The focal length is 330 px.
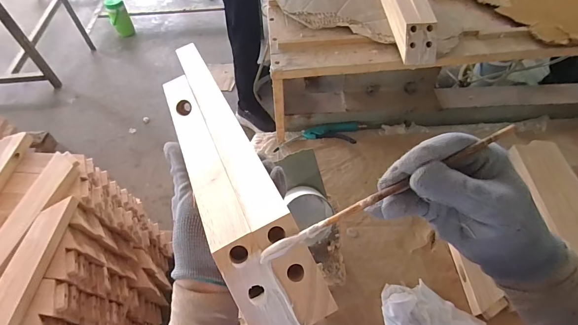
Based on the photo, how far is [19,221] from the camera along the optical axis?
27.69 inches

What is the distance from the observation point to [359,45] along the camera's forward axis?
0.671 metres

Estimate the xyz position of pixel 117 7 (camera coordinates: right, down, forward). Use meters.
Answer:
(-1.285, -1.164, 2.436)

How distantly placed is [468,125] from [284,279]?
85.0cm

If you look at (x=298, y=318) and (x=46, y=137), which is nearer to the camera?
(x=298, y=318)

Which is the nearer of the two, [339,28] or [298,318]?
[298,318]

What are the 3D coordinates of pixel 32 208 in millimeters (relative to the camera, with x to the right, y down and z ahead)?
(-563, 101, 714)

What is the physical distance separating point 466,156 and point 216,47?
7.846 ft

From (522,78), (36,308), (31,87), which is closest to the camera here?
(36,308)

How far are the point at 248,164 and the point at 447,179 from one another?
0.471ft

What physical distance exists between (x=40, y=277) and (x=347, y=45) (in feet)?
2.568

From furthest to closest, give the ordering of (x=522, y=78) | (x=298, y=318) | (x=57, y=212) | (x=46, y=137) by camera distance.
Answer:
1. (x=522, y=78)
2. (x=46, y=137)
3. (x=57, y=212)
4. (x=298, y=318)

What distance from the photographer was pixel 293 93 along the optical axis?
0.907 metres

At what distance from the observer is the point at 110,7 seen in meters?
2.426

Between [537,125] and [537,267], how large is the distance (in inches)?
32.84

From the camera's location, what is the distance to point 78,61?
234.3 centimetres

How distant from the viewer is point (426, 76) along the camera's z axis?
0.861 m

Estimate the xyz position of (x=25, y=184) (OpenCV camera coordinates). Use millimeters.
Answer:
(-654, 54, 808)

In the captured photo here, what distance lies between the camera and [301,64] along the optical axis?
2.136ft

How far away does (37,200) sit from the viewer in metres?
0.723

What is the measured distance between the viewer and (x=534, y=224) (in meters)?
0.217

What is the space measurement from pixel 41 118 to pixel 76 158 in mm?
1541
